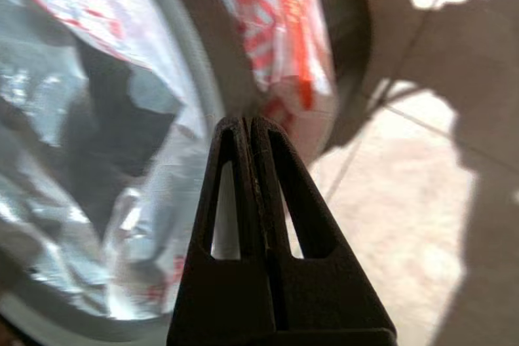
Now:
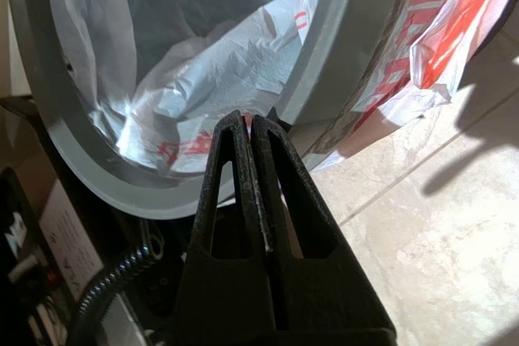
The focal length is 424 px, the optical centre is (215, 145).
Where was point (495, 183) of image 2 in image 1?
[386, 199]
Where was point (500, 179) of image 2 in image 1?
[387, 195]
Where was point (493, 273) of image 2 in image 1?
[417, 271]
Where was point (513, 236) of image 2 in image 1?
[417, 236]
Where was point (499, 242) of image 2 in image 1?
[410, 245]
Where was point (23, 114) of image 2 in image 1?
out of view
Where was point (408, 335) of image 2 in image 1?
out of view
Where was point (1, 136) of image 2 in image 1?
out of view
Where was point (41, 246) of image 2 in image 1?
out of view
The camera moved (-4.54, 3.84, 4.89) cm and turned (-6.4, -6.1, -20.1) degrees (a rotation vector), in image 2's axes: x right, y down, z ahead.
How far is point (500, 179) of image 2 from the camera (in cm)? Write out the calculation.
Same point in image 1: (387, 195)
Lens distortion: small
With the camera's turn undone = (387, 195) rotated by (6.4, 6.1, 20.1) degrees = (417, 215)
Disparity in x = 417 - 500 = -83 px
Pixels from centre = 417 - 215 = 202 px
Depth = (focal length * move right - pixels from centre * move ahead) / disparity = (424 * (-4.54) - 202 * 4.89) / (-83) = (-1924.96 - 987.78) / (-83) = -2912.74 / (-83) = 35.1 cm
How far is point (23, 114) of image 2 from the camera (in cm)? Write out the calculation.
Same point in image 1: out of view, so can't triangulate
Depth ~ 41.6 cm
